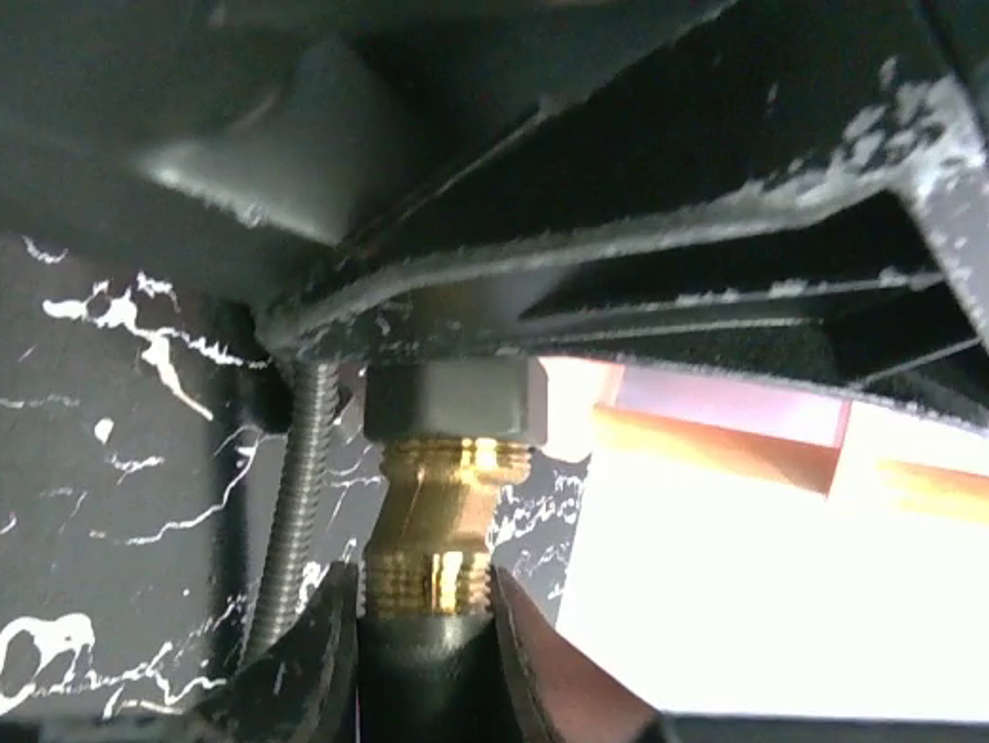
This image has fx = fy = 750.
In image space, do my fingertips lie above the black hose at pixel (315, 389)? No.
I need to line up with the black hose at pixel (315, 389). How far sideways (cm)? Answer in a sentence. The side offset from the fingertips to the black hose at pixel (315, 389) works out to 3.7 cm left.
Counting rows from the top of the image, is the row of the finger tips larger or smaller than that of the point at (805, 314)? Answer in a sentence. The row number is larger for the finger tips.
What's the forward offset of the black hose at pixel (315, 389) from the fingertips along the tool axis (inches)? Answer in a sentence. Only counting the approach direction, the black hose at pixel (315, 389) is forward of the fingertip plane by 3.4 in.
